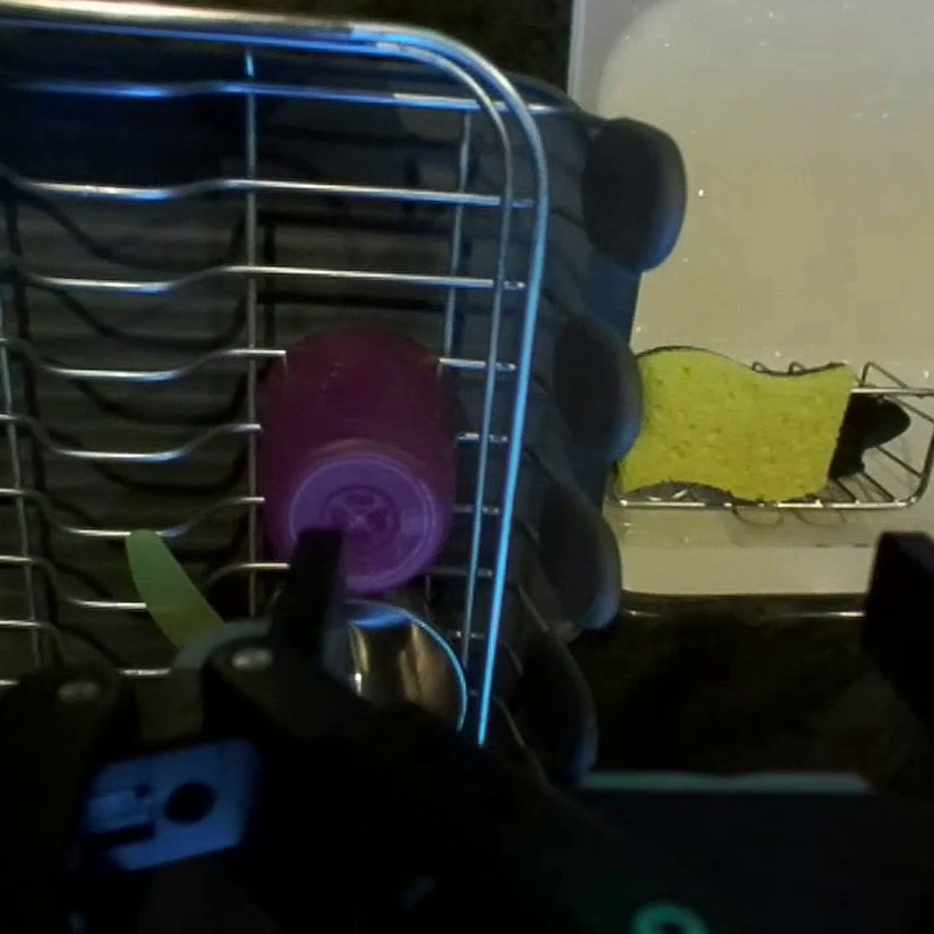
> Seen by the camera, which item is not farther right, the yellow sponge seen at (739, 426) or the upturned purple cup seen at (359, 485)?
the upturned purple cup
> Which of the yellow sponge seen at (739, 426) or the upturned purple cup seen at (359, 485) could a straight wire from the camera reach using the shorter length?
the upturned purple cup
